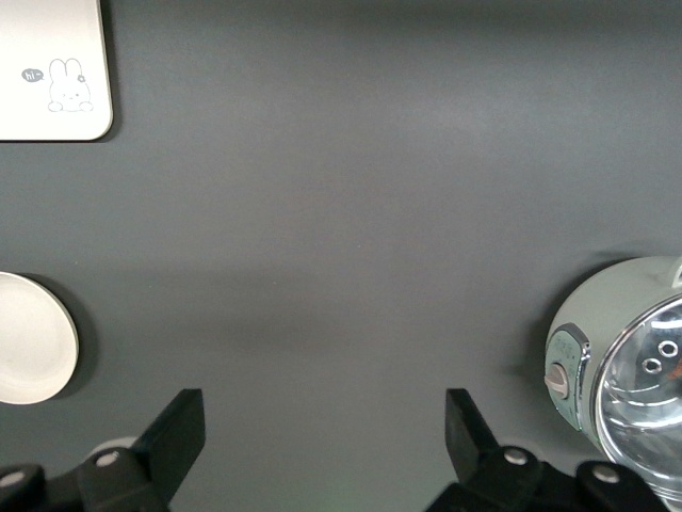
The depth of the spot at pixel (158, 51) is 19.7 inches.
Measured point to point, the spot at pixel (158, 51) and the spot at pixel (245, 317) are 13.9 inches apart.
The 3D distance between the spot at pixel (652, 159) and the spot at pixel (289, 102) comes to 17.4 inches.
The vector from the spot at pixel (62, 204) to the spot at pixel (222, 333) has a length of 10.9 inches.
From where the picture was taken, the spot at pixel (289, 102) is about 19.8 inches away.
Relative to the camera, the spot at pixel (146, 200) sits at a depth of 21.4 inches.
